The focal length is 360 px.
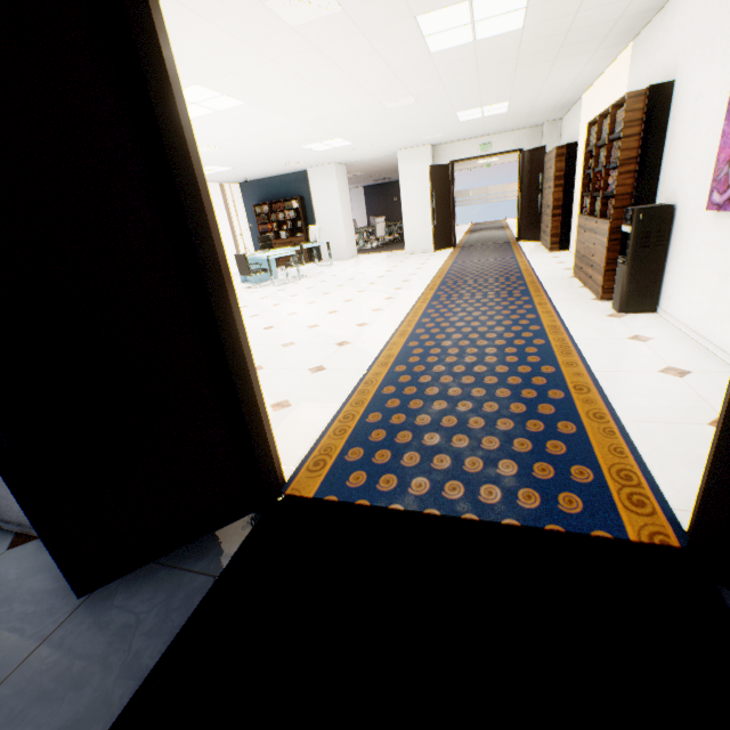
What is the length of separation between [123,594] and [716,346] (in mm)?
4281

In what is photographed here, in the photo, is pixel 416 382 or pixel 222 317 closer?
pixel 222 317

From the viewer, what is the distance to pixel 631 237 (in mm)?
3799

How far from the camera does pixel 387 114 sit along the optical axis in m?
6.66

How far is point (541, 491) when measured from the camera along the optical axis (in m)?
1.84

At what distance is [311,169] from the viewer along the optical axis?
11891 mm

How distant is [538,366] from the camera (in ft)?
10.3

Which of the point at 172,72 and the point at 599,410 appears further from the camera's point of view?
the point at 599,410

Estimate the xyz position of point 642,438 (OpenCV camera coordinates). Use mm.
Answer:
(1611, 427, 2117)

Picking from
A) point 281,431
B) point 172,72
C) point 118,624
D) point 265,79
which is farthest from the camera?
point 265,79

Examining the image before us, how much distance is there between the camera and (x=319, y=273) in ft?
34.4

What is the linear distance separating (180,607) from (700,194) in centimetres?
474

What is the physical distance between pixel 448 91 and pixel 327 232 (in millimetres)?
7262

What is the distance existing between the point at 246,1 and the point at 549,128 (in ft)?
31.6

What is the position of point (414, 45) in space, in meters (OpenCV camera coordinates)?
(0.54, -3.46, 3.95)

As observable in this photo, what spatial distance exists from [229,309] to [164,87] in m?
0.82

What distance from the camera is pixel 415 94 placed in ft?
18.6

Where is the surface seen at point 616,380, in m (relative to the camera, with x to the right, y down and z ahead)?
(1.91, 0.12, 2.77)

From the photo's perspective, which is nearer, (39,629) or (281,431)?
(39,629)

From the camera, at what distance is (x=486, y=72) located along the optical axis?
514cm

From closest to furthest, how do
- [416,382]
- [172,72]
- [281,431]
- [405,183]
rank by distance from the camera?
[172,72] < [281,431] < [416,382] < [405,183]

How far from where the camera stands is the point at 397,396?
296cm

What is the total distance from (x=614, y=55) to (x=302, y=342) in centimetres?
598
